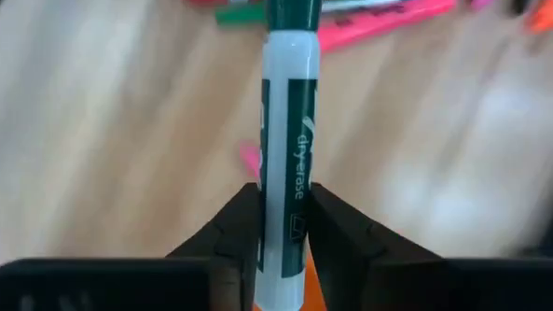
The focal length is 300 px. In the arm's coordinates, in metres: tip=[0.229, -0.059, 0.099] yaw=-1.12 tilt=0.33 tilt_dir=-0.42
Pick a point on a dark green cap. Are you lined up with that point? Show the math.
Dark green cap: at (294, 1)
Where the gripper would land: (231, 150)
Error right in the image ≈ -0.005 m, after correcting for the viewing angle (in raw pixels, the point is right of the landing spot)
Error up in the image ≈ 0.061 m
Image right, in the arm's axes = (cos(yaw), sin(yaw)) = (cos(-1.12), sin(-1.12)) = (0.436, -0.900)
Image up, in the arm's axes = (-sin(yaw), cos(yaw)) = (0.900, 0.436)
Move = error right × image right + error up × image up = -0.005 × (0.436, -0.900) + 0.061 × (0.900, 0.436) = (0.053, 0.031) m
Goal = tip + move = (0.229, -0.059) + (0.053, 0.031) = (0.282, -0.028) m
Length of the move = √(0.053² + 0.031²) = 0.061 m
Lined up (within 0.02 m)? 0.061 ≥ 0.02, so no
